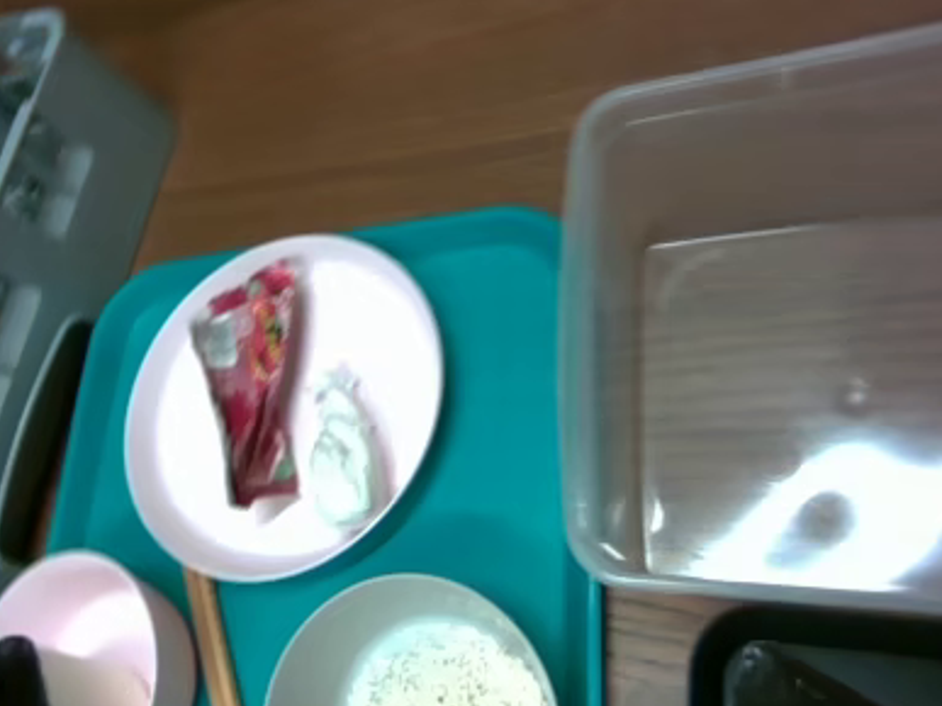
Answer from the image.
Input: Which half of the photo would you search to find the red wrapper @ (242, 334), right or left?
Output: Left
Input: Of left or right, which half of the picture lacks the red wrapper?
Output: Right
